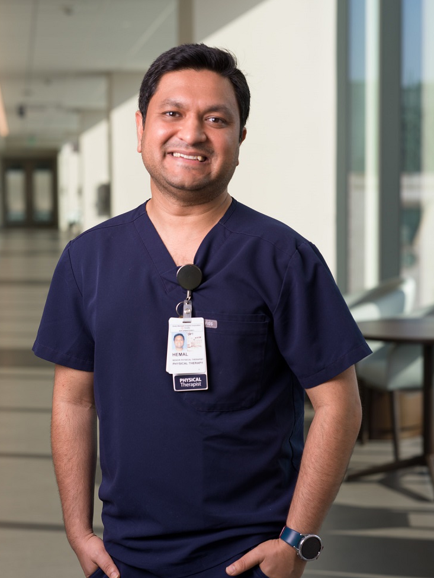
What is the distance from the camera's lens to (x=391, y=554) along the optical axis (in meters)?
3.55

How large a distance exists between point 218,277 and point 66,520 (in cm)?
59

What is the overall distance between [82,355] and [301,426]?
1.42ft

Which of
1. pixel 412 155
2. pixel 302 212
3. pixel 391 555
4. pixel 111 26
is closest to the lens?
pixel 391 555

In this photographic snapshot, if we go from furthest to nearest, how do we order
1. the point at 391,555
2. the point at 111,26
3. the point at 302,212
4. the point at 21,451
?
the point at 111,26
the point at 302,212
the point at 21,451
the point at 391,555

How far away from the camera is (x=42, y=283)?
1513cm

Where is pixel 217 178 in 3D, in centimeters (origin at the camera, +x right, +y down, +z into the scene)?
(0, -19, 146)

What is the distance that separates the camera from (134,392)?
4.75 feet

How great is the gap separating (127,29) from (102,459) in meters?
10.1

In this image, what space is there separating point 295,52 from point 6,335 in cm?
479

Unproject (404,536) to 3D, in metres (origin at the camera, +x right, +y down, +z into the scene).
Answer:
(0.85, 1.12, 3.75)

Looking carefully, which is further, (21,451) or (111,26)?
(111,26)

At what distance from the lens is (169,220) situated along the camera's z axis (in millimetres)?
1508

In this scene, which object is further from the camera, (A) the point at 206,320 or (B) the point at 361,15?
(B) the point at 361,15

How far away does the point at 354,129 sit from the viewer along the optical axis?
805 cm

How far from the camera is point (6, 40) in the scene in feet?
37.9

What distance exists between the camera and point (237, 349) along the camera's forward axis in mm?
1401

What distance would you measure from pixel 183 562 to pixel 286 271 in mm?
532

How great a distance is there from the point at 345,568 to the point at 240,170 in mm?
4970

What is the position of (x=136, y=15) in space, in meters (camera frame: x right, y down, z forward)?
(-0.97, -3.30, 10.10)

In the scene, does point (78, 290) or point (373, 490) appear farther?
point (373, 490)

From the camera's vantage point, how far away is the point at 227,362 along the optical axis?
4.61ft

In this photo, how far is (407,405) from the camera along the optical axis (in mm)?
5335
